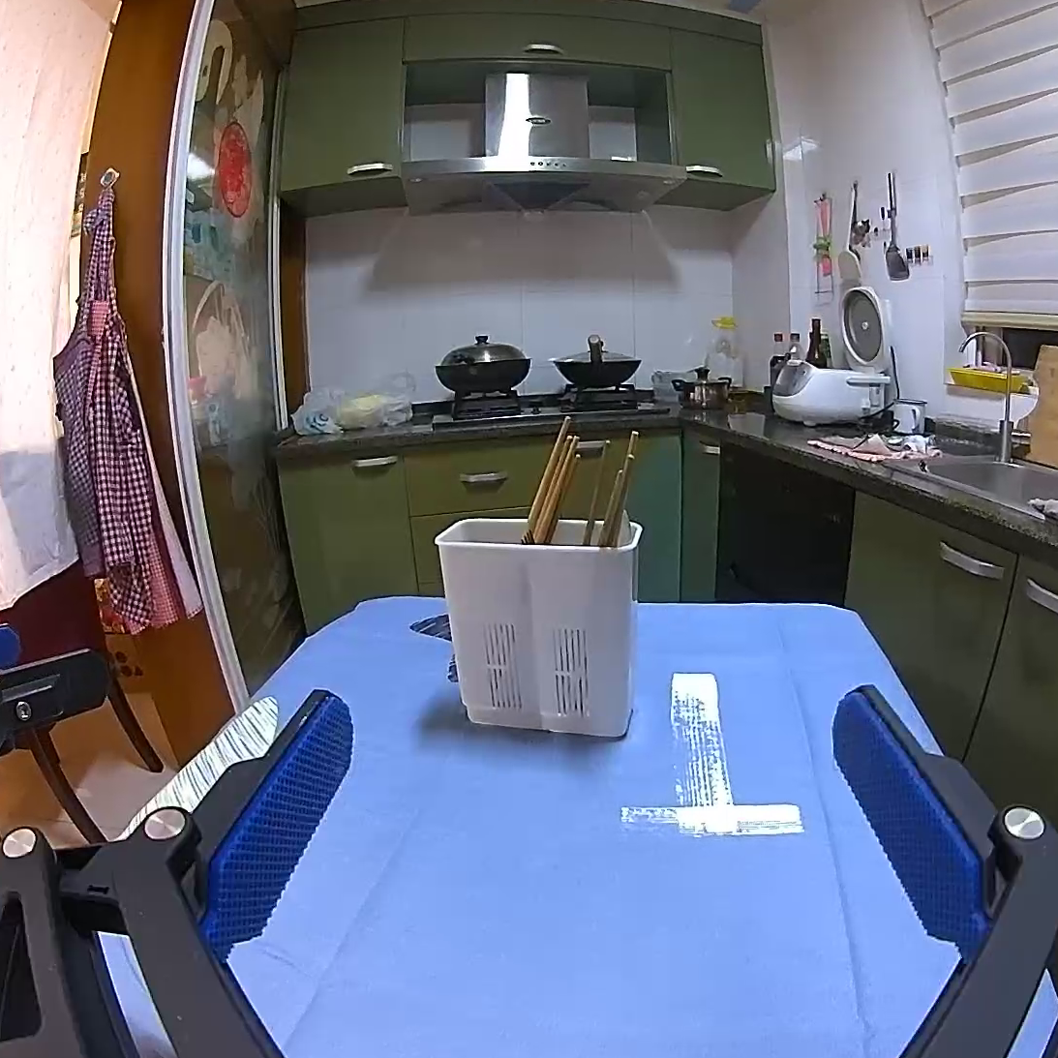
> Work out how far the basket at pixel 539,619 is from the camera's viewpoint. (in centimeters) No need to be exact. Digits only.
42
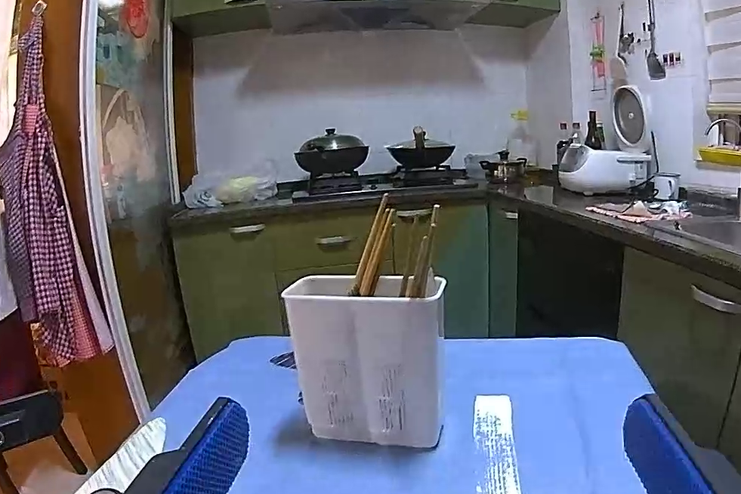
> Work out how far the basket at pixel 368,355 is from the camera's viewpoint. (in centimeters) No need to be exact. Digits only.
41
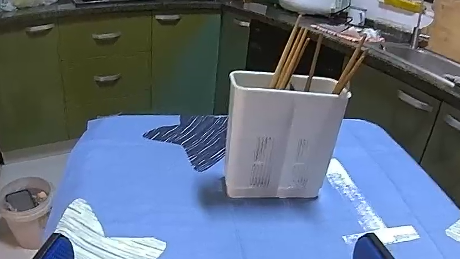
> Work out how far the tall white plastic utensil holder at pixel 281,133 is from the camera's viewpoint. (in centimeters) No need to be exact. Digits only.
41
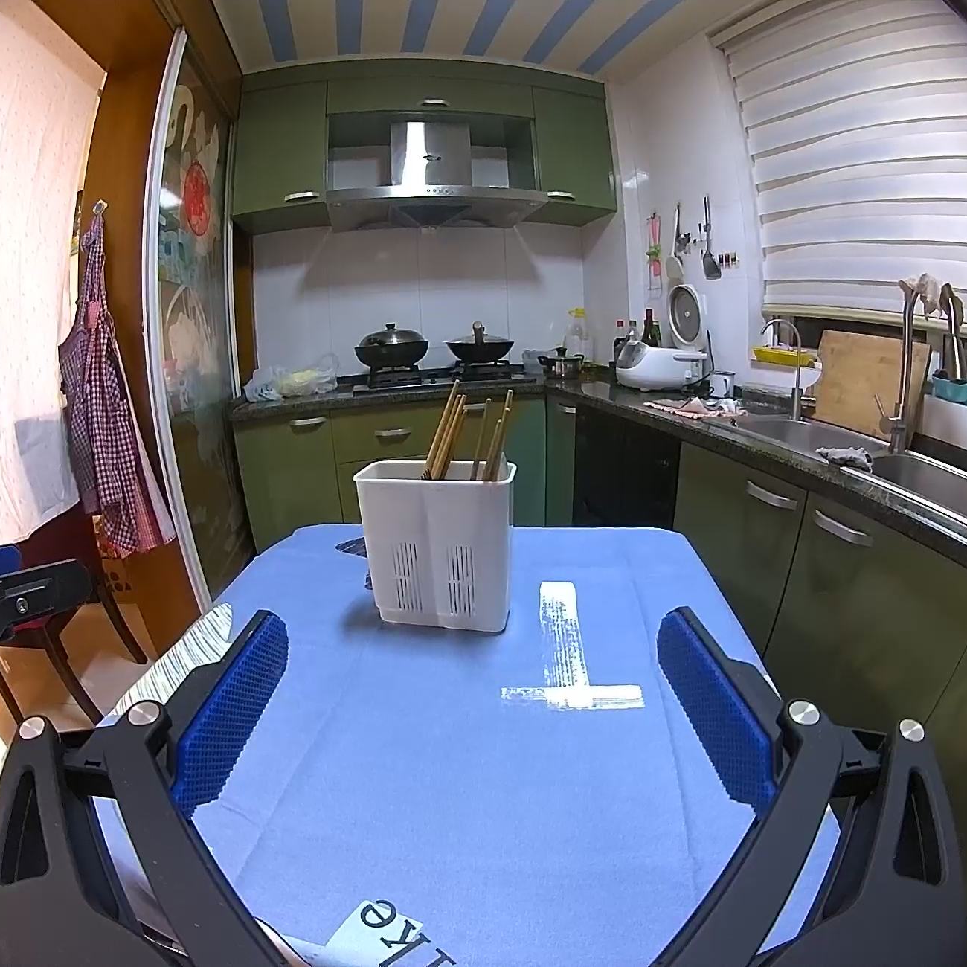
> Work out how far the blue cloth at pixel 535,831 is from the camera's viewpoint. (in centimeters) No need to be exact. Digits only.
23
